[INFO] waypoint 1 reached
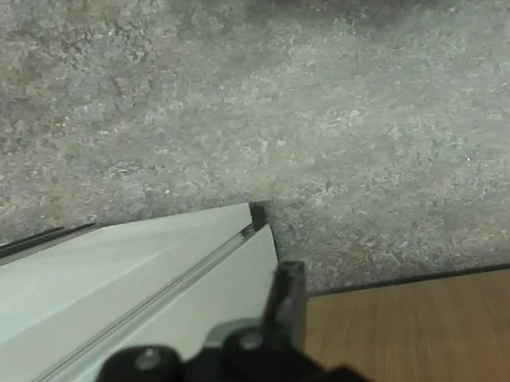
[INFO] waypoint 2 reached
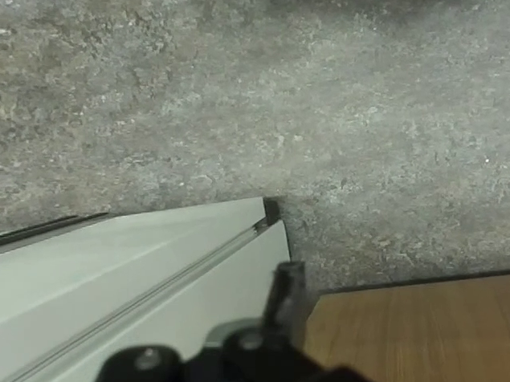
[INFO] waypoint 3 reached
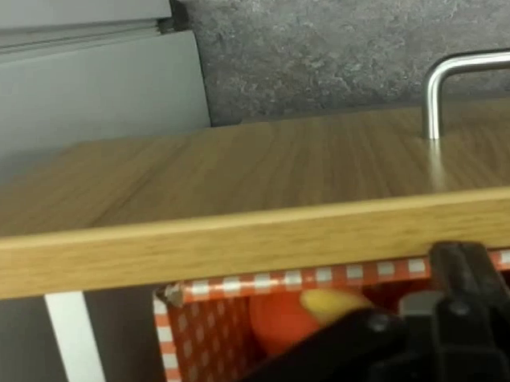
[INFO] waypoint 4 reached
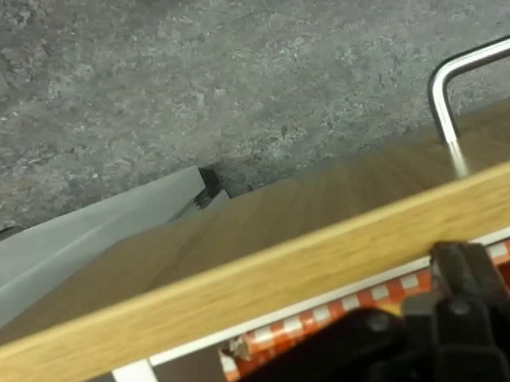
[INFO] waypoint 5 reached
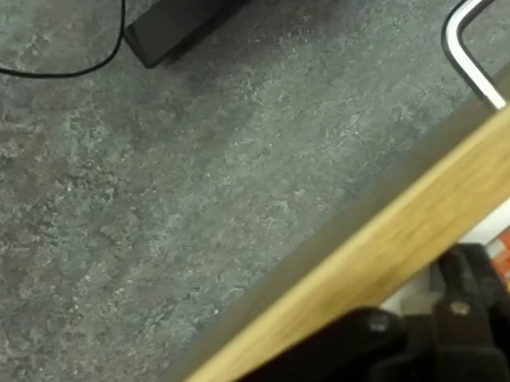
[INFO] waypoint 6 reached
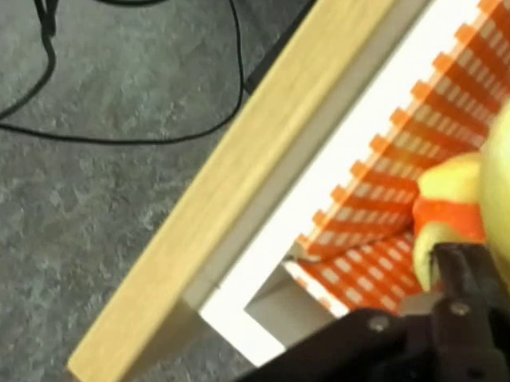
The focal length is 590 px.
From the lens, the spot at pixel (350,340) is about 112 millimeters away.
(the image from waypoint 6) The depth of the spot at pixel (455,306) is 122 millimeters.
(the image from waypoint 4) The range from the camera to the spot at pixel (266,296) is 191 millimeters.
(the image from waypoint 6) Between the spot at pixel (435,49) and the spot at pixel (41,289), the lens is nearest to the spot at pixel (435,49).
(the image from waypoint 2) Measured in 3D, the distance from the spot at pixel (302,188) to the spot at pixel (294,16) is 329 millimeters.
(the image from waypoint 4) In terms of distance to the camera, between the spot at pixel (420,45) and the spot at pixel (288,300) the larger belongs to the spot at pixel (420,45).
